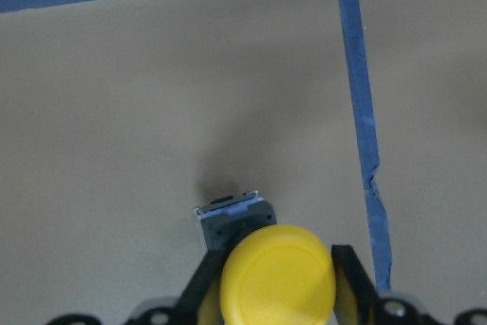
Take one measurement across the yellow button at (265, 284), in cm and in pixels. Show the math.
Real size ≈ 3.6 cm
Endpoints: (221, 284), (334, 284)
Size in the image = 334 - 221 = 113 px
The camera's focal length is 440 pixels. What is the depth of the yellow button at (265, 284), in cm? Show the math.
Distance from the camera = focal length * real size / size in the image = 440 * 3.6 / 113 = 14.0 cm
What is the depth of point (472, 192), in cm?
22.4
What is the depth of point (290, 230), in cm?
14.6
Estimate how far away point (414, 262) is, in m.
0.225
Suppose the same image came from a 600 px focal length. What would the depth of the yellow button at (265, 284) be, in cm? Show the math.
Distance from the camera = focal length * real size / size in the image = 600 * 3.6 / 113 = 19.1 cm
